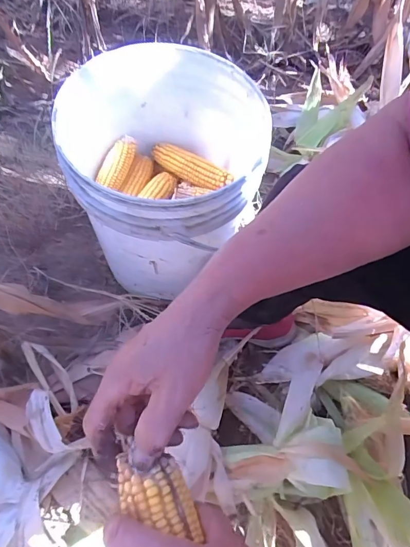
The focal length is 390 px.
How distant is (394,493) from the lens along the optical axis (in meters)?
0.55

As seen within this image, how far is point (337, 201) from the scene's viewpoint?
0.931 feet

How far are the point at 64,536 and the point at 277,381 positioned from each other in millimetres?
416

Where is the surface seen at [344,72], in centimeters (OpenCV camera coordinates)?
(37.7, -54.4, 104.3)

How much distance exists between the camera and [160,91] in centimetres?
65.2

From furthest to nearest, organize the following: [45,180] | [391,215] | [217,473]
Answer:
1. [45,180]
2. [217,473]
3. [391,215]

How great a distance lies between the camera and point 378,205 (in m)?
0.28

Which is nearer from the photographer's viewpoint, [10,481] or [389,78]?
[10,481]

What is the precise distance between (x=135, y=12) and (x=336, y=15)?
0.67m

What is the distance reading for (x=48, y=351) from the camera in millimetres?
722

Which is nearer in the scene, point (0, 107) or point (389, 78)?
point (389, 78)

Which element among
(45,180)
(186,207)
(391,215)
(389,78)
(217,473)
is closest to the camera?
(391,215)

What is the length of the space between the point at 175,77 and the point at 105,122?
14.0 centimetres

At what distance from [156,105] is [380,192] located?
50.7 cm

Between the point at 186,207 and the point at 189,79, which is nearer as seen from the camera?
the point at 186,207

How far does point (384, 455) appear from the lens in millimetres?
624

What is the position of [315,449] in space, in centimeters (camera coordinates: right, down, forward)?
(15.1, 24.0, 54.1)

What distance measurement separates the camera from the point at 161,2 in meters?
1.27

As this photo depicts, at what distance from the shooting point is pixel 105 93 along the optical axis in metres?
0.60

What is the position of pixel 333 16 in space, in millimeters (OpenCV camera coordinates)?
(423, -849, 1267)

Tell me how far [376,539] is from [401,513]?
2.55 inches

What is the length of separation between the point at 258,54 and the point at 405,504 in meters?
1.09

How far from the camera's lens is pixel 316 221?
0.29 meters
